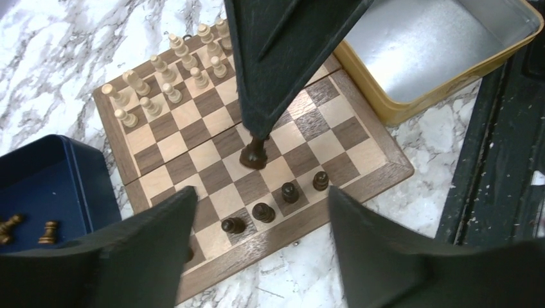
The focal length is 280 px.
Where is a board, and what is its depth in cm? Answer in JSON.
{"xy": [330, 136], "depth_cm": 30.6}
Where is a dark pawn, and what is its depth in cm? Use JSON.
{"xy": [263, 214], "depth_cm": 26.7}
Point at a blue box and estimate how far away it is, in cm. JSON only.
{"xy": [55, 184], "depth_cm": 35.6}
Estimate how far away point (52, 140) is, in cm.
31.8
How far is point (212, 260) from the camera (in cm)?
28.6
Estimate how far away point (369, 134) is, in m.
0.302
